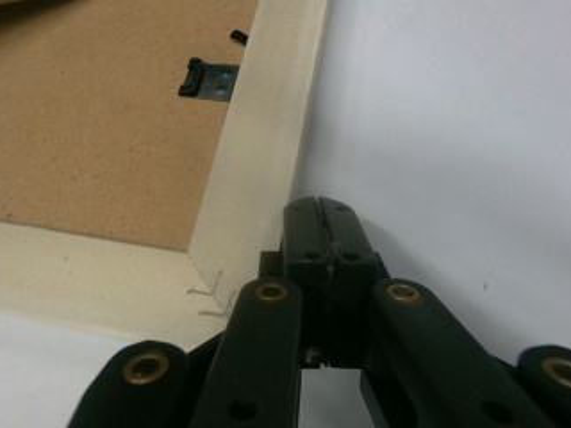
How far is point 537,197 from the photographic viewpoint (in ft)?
0.39

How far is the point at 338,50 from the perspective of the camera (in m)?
0.14

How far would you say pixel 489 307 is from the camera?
0.11 m

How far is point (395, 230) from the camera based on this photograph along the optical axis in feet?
0.38

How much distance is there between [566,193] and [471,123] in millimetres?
35

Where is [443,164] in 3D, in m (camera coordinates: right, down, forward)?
(0.050, -0.016, 0.124)

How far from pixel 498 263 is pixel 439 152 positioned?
1.51 inches

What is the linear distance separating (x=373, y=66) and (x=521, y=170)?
60mm

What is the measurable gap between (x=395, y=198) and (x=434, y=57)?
0.193 ft

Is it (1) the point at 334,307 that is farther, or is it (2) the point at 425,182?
(2) the point at 425,182

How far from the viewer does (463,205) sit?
0.388 feet

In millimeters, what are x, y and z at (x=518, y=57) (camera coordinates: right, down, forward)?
(82, -55, 138)

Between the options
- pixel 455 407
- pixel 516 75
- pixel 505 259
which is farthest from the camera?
pixel 516 75

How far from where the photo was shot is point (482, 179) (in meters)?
0.12

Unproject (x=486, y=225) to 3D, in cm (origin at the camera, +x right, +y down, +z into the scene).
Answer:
(5.9, 0.3, 11.6)

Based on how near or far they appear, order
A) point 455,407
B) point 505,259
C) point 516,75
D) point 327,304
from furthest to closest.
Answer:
point 516,75
point 505,259
point 327,304
point 455,407

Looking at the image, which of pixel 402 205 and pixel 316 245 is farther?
pixel 402 205

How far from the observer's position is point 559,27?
142 mm

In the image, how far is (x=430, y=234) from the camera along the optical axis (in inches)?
4.54

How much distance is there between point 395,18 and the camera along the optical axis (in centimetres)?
14.9

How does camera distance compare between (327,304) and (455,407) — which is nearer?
(455,407)

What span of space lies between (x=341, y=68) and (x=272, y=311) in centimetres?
10.4

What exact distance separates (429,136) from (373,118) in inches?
0.74
